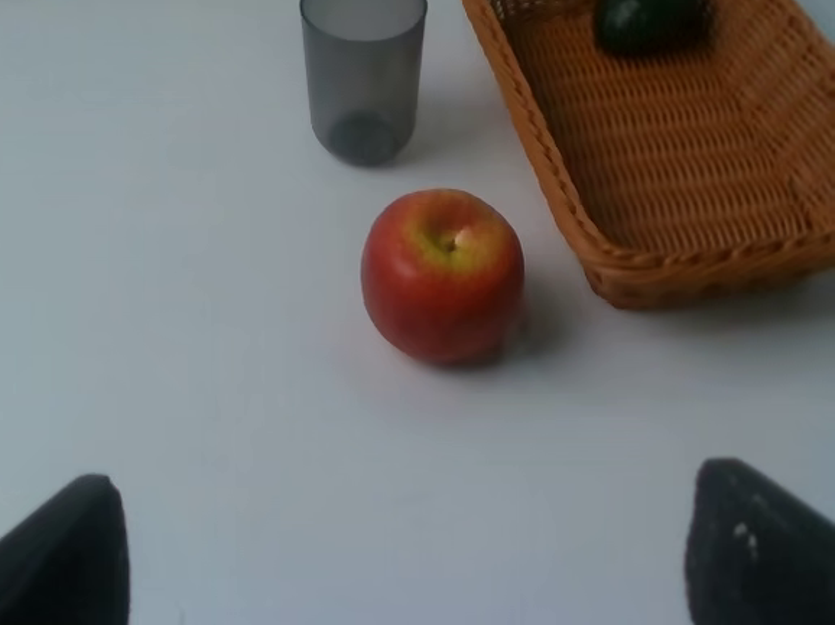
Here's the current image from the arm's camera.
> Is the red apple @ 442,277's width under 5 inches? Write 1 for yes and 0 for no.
1
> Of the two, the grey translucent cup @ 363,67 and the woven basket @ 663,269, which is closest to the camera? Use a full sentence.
In this photo, of the grey translucent cup @ 363,67 and the woven basket @ 663,269, the one closer to the camera is the woven basket.
